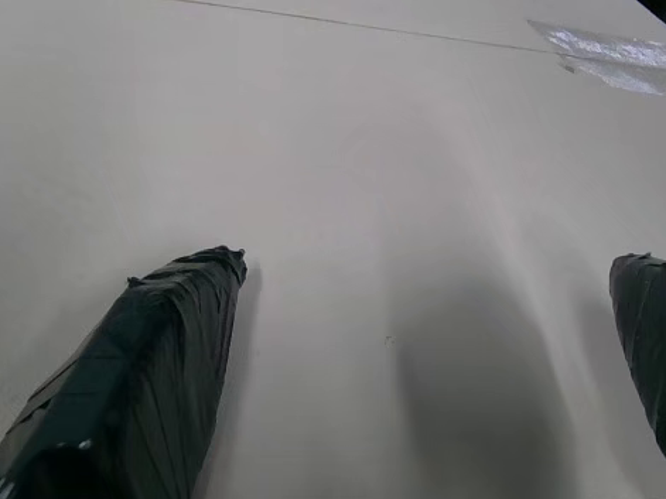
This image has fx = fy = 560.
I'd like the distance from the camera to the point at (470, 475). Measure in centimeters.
That's 9.5 centimeters.
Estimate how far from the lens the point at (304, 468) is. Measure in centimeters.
Roughly 9.2 centimeters.
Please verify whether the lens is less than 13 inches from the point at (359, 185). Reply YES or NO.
YES.
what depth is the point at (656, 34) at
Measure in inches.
12.0 inches, roughly.
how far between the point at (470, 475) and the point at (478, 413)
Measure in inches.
It comes to 0.5 inches.
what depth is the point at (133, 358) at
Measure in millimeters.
64 millimeters or so.
